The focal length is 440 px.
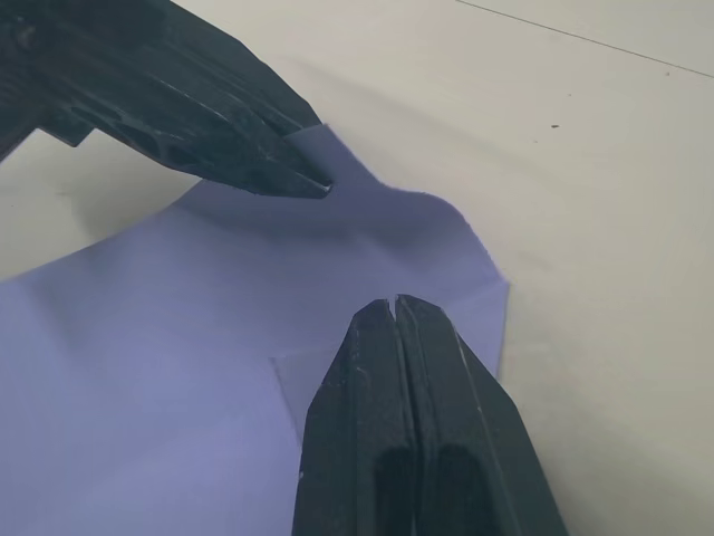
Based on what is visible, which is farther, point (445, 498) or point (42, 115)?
point (42, 115)

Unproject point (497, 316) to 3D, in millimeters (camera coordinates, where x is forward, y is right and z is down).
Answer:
(103, 33, 12)

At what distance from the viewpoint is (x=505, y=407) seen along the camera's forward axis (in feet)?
0.214

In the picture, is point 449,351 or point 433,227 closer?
point 449,351

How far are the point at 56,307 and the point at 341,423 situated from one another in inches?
4.05

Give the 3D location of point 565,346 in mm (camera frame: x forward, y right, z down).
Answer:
(100, 48, 19)

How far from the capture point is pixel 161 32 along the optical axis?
9.6 cm

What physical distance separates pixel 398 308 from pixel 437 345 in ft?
0.045

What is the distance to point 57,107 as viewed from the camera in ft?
0.326

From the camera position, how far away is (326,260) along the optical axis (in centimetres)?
11.7

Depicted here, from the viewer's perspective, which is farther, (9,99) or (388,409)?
(9,99)

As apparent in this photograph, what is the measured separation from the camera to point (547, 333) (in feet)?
0.335

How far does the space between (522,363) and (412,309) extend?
3.5 cm

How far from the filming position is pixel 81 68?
0.093 metres

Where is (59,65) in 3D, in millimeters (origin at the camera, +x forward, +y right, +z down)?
(92, -64, -43)

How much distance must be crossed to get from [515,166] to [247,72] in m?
0.088

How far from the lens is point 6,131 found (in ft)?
0.313

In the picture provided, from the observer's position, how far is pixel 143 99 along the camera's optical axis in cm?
9.6

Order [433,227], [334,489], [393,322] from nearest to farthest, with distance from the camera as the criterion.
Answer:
[334,489] → [393,322] → [433,227]

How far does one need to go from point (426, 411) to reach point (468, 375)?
10mm

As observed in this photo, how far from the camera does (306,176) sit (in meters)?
0.106

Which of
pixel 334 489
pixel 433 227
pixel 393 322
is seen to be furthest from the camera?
pixel 433 227
